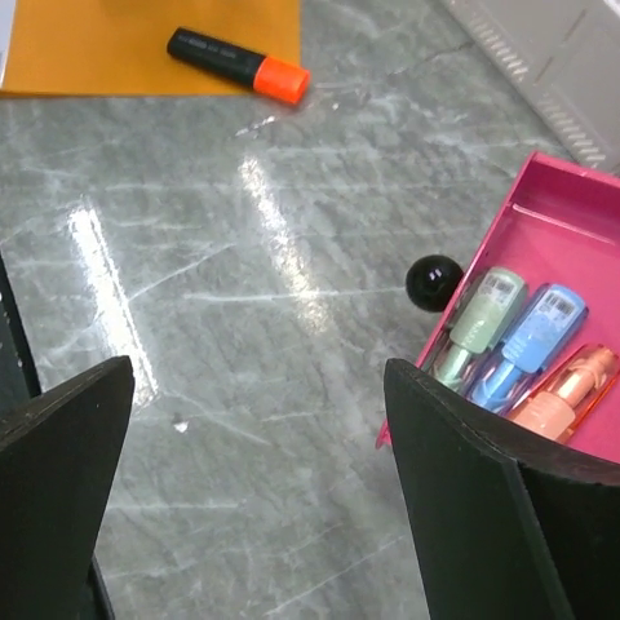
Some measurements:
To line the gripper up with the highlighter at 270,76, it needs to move 1 mm to the right.
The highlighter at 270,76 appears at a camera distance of 352 mm.
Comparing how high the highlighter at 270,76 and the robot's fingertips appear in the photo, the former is higher.
